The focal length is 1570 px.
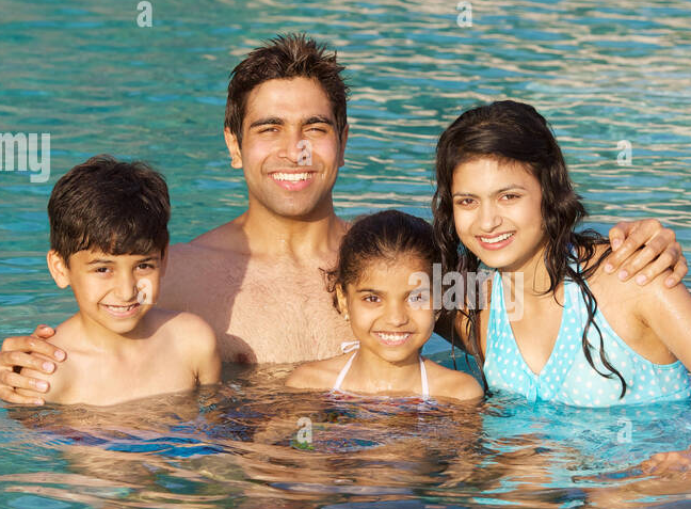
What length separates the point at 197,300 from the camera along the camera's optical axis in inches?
225

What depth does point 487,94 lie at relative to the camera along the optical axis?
1067cm

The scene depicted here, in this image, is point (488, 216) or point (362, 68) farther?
point (362, 68)

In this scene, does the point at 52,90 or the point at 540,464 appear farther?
the point at 52,90

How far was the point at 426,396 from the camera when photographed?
5234 millimetres

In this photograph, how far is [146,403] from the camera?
516 cm

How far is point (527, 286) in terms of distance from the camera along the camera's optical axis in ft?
17.3

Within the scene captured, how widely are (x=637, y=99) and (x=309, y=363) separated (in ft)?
18.5

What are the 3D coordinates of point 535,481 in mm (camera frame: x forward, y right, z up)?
(4570, 558, -667)

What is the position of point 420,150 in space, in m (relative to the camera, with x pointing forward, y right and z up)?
(9.13, 0.44, 0.60)

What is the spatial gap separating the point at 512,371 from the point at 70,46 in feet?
23.6

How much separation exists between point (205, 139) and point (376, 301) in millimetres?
4518

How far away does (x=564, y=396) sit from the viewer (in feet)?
17.2

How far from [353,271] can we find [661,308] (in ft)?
3.27

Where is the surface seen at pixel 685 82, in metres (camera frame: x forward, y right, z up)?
(10.93, 2.37, 1.20)

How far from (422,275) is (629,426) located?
83 cm

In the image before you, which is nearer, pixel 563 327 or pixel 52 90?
pixel 563 327

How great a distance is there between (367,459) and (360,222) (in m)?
0.85

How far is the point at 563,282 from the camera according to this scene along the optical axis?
5159 mm

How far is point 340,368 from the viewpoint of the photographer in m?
5.30

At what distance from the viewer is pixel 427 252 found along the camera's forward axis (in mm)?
5085
